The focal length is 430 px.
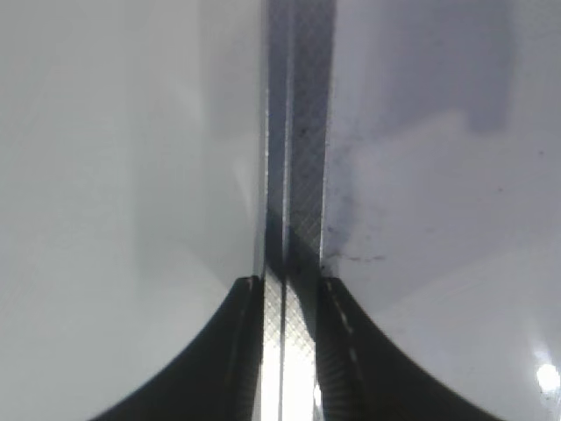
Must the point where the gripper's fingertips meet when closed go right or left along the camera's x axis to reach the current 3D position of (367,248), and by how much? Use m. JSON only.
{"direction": "right", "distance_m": 0.020}

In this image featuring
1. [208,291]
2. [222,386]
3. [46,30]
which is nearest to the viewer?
[222,386]

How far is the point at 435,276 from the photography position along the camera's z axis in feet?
0.382

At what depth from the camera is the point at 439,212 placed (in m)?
0.111

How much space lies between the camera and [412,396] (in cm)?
6.7

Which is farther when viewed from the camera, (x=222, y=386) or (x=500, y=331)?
(x=500, y=331)

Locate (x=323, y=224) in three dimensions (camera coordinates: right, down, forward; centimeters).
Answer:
(1.1, 0.7, 11.1)

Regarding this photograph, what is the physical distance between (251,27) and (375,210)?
5.3 cm

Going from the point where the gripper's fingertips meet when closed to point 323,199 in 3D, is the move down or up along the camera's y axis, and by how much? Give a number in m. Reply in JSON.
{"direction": "up", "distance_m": 0.031}

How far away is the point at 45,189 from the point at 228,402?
72mm

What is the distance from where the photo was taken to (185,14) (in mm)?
96

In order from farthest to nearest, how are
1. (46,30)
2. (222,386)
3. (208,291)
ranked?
1. (208,291)
2. (46,30)
3. (222,386)

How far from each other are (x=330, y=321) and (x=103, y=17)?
0.083 metres

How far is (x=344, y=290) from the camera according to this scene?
107 mm

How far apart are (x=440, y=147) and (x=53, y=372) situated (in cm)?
12.1

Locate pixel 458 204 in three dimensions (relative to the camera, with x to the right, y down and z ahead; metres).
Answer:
(0.045, 0.002, 0.111)

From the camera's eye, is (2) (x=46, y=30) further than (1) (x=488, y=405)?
No

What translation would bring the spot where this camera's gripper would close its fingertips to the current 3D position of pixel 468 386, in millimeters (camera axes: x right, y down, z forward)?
(52, 24, 7)

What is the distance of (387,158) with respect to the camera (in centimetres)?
10.7

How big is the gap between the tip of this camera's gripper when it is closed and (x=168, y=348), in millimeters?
35

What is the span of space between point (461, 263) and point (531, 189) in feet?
0.085

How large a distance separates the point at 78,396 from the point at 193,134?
0.084 m

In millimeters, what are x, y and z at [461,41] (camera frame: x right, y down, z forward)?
(41, -35, 100)

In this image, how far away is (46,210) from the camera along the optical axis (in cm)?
10.8

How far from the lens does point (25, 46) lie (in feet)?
0.318

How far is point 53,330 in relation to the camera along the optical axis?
0.117m

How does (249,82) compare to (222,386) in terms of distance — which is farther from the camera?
(249,82)
